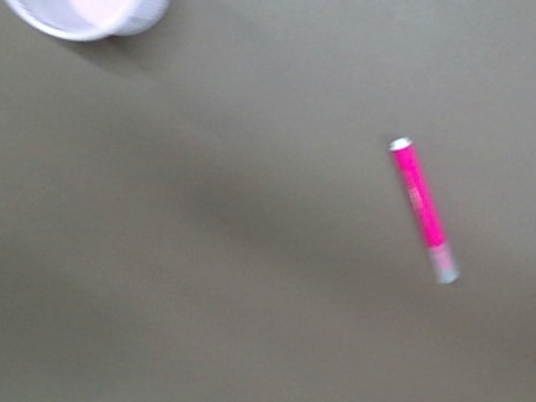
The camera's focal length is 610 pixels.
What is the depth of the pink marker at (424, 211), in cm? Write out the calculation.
True span ≈ 13.7 cm
Opposite edges: (398, 138), (450, 282)
Apparent span = sqrt((450 - 398)^2 + (282 - 138)^2) = 153 px
Depth = focal length * true span / apparent span = 610 * 13.7 / 153 = 54.6 cm
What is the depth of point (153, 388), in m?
0.553
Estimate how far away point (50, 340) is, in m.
0.536
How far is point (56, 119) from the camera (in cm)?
48.5
